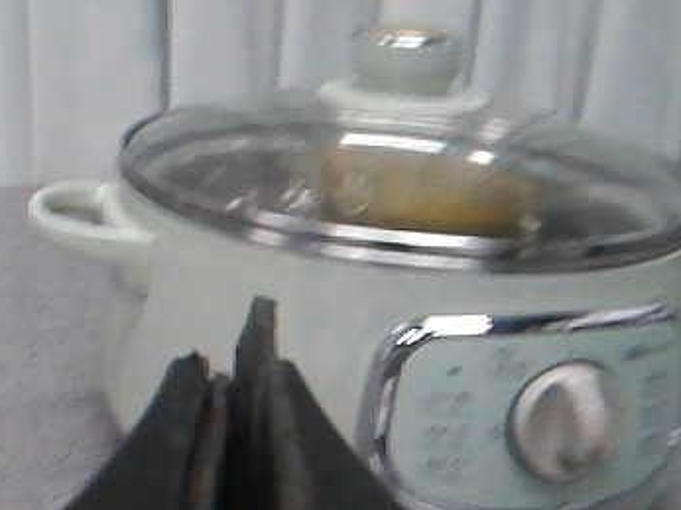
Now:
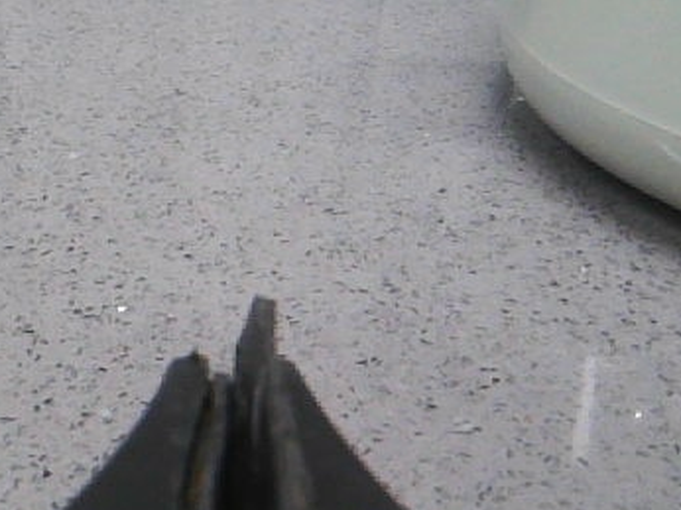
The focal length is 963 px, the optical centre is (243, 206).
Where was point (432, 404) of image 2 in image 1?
out of view
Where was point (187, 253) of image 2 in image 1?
out of view
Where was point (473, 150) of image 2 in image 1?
hidden
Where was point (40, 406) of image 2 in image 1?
out of view
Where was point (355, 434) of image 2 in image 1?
out of view
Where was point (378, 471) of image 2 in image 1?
out of view
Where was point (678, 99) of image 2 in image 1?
hidden
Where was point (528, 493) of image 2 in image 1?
out of view
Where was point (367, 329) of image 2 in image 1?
out of view
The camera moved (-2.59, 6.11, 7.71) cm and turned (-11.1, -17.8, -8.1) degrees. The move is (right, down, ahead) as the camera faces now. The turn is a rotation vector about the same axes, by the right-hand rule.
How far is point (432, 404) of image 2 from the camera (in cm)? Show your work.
Same point in image 1: out of view, so can't triangulate
Depth ≈ 21.7 cm
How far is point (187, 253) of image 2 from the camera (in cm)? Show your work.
Same point in image 1: out of view, so can't triangulate
Depth ≈ 26.7 cm
